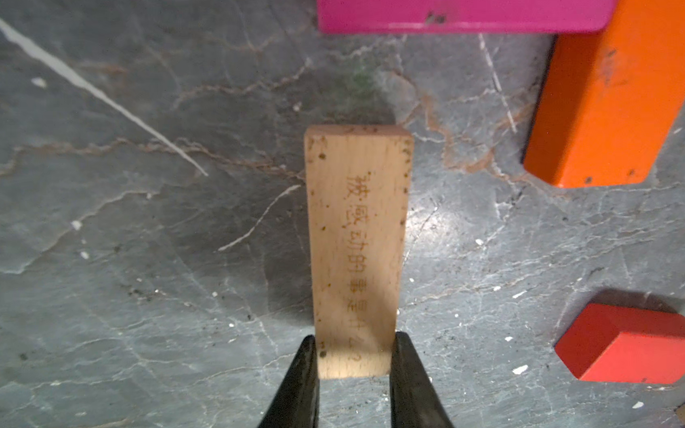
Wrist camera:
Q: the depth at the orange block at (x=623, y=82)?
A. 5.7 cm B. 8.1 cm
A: A
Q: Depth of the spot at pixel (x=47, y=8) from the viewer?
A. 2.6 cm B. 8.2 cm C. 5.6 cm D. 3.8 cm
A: C
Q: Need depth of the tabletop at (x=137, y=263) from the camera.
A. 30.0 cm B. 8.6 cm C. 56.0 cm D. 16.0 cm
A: B
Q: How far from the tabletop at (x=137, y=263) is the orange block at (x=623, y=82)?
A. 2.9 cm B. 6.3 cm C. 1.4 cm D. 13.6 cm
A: D
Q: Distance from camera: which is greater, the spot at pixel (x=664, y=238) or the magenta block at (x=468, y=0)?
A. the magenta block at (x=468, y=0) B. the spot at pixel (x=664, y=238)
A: B
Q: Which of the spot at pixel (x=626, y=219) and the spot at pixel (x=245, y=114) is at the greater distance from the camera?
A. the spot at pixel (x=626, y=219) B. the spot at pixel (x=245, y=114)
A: A
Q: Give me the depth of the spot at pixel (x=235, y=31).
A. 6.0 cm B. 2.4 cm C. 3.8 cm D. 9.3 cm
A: A
